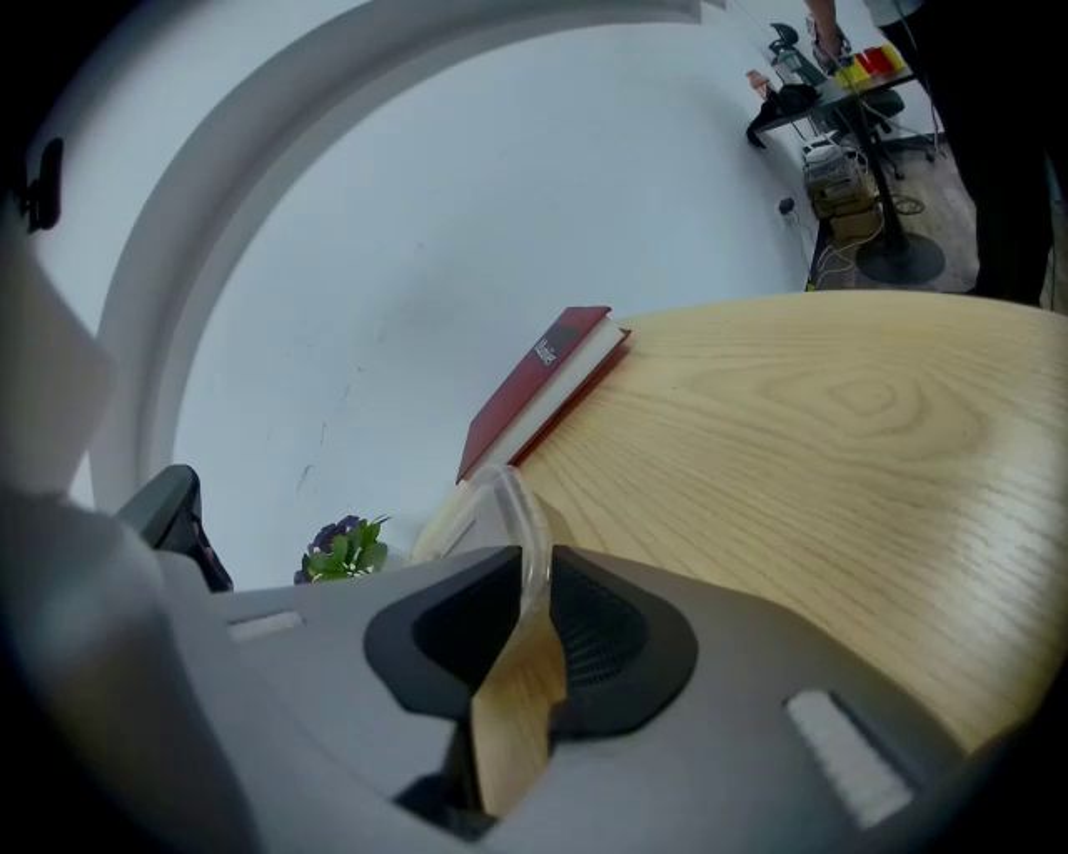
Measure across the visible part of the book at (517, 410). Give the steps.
True size ~ 23.9 cm
Edges: (457, 476), (610, 312)
Apparent size = sqrt((610 - 457)**2 + (476 - 312)**2) = 224 px
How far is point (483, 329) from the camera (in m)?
0.385
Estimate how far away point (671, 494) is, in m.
0.125
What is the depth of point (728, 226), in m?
0.408
